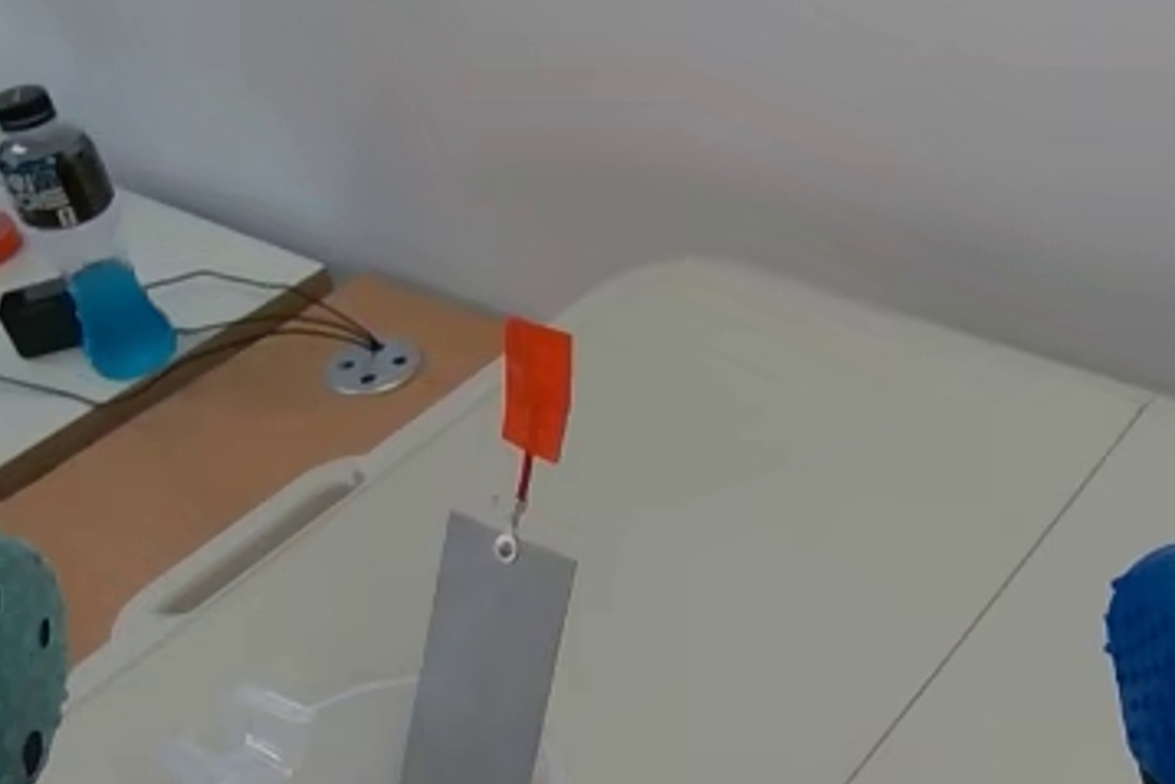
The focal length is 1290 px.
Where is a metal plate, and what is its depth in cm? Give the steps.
Pixel: (362, 372)
Edges: (325, 376), (425, 358)
Span in pixels = √((425 - 325)² + (376 - 358)²) = 102 px
True span ≈ 8.1 cm
Depth = focal length × true span / span in pixels = 1290 × 8.1 / 102 = 102.4 cm
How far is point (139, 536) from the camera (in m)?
0.897
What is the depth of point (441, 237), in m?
1.052
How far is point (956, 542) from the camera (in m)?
0.514
